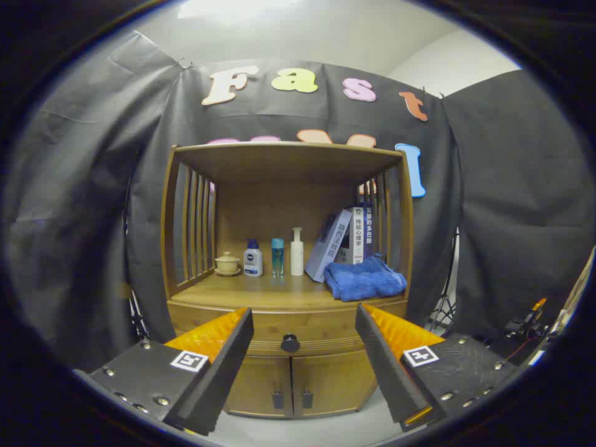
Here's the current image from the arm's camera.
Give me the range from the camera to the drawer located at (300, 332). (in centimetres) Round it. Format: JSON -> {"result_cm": 36}
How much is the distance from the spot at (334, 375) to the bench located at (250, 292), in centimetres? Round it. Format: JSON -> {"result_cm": 32}
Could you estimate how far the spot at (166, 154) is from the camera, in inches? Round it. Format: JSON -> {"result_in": 27}
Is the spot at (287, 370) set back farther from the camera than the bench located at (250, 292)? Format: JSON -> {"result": false}
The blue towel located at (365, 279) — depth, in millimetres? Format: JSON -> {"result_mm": 403}
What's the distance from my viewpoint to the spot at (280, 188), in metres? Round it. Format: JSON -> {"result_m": 0.74}
